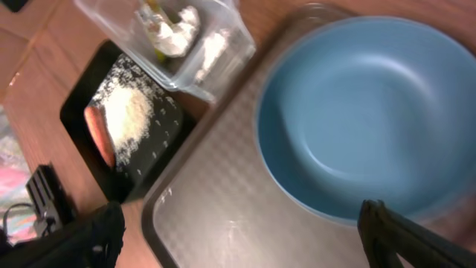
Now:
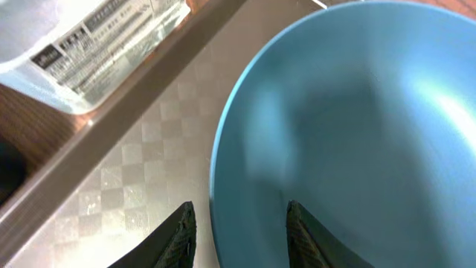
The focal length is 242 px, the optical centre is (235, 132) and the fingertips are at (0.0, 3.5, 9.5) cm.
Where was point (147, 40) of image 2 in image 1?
[233, 65]
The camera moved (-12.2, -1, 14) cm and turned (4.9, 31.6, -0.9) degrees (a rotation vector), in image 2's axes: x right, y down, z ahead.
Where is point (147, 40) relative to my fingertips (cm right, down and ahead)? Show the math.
Same point in image 1: (233, 65)
Lens distortion: small
Corrected for the turn = (233, 65) rotated by (-4.9, -31.6, 0.9) degrees = (86, 76)
Disparity in x = 86 - 147 = -61 px
Pixels from centre = 86 - 235 = -149 px
Depth = (focal length * move right - pixels from centre * move ahead) / disparity = (242 * (-12.2) - (-149) * 14) / (-61) = (-2952.4 - (-2086)) / (-61) = -866.4 / (-61) = 14.2 cm
Right of the camera = (x - centre x) * depth / focal length = (147 - 235) * 14.2 / 242 = -5.2 cm
Down from the camera = (y - centre y) * depth / focal length = (40 - 132) * 14.2 / 242 = -5.4 cm
Offset = (right, down, depth) - fingertips = (-5.2, -5.4, 14.2) - (0.0, 3.5, 9.5) = (-5.2, -8.9, 4.7) cm
If I closed now, would that point be between the fingertips? no
